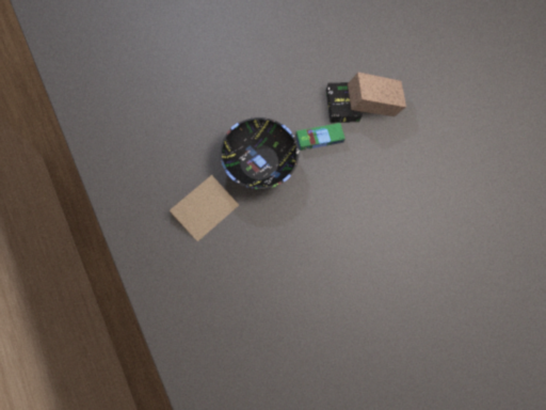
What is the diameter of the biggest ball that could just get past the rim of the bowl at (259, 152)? roughly 12 cm
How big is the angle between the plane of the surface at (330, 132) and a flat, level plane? roughly 0°
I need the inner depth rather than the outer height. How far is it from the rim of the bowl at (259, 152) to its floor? roughly 3 cm
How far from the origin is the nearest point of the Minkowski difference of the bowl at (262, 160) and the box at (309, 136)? roughly 2 cm
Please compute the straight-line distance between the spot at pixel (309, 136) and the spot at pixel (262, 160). roughly 9 cm
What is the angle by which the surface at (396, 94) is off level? roughly 19°
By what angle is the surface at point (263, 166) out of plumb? roughly 90°
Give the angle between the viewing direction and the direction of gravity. roughly 19°
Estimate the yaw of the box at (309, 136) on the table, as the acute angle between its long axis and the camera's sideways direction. roughly 13°
